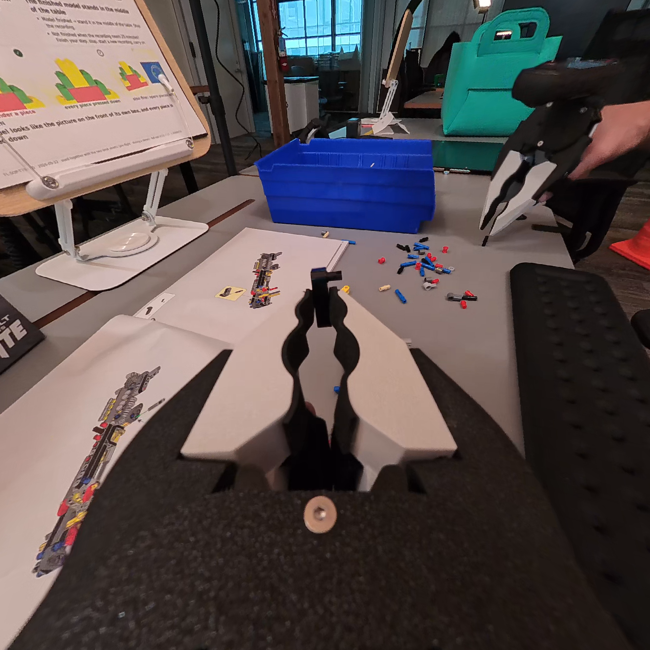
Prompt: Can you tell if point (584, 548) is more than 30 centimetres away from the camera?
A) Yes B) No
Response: B

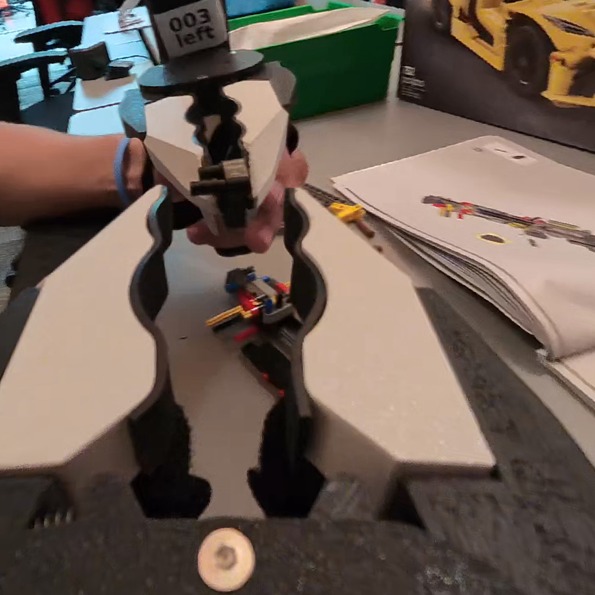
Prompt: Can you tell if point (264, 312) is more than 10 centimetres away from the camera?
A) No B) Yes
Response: B

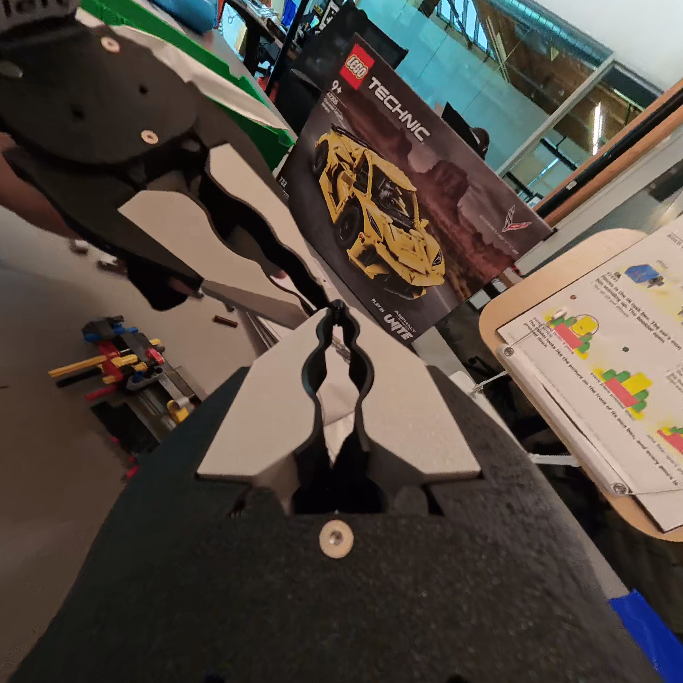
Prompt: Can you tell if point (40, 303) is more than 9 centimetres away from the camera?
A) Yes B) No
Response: A

